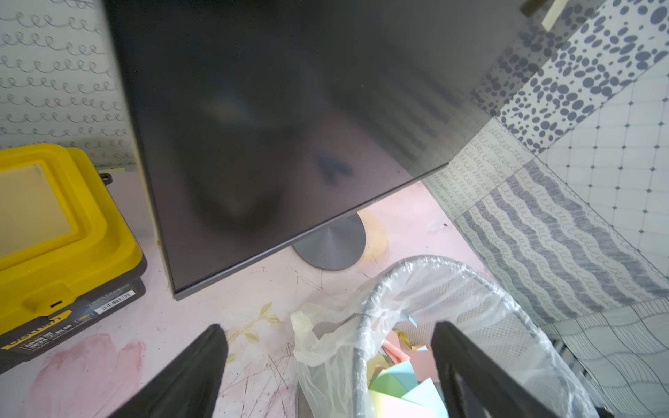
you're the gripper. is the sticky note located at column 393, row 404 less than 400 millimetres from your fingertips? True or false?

true

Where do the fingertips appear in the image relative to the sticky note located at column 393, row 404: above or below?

above

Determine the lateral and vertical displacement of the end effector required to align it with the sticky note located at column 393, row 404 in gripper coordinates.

right: 62 millimetres, down: 178 millimetres

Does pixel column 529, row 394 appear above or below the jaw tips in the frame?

below

